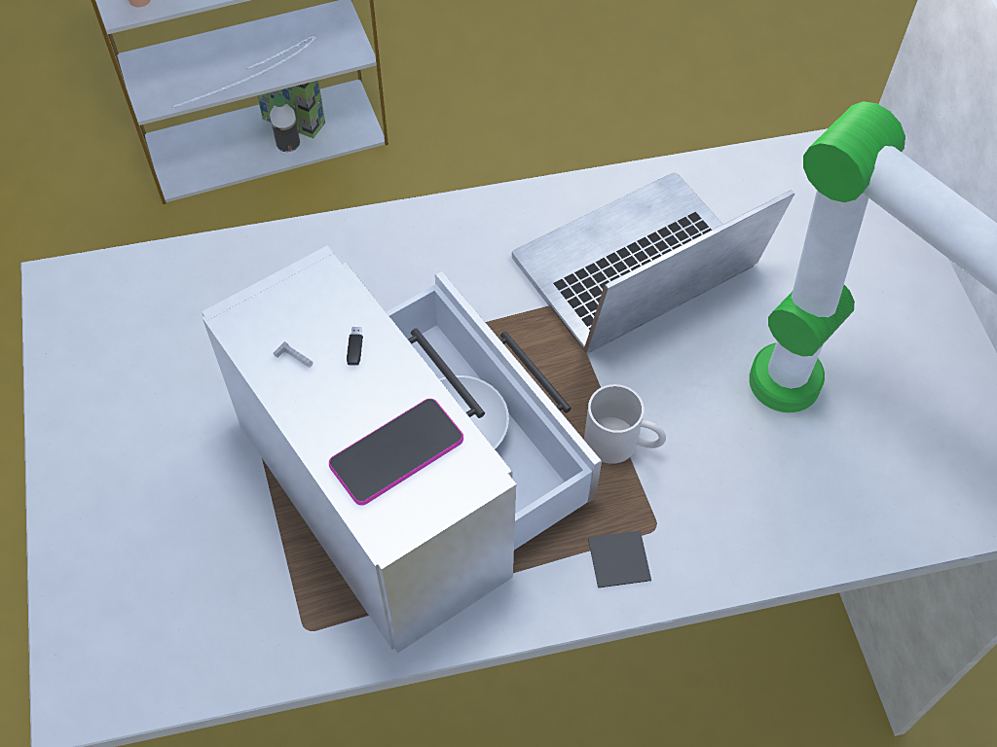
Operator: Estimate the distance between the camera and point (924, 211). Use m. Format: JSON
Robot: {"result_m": 1.32}
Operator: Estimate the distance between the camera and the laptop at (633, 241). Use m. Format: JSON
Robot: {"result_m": 1.88}
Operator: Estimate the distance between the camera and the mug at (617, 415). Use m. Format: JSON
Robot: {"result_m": 1.72}
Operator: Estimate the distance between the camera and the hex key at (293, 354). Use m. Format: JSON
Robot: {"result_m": 1.46}
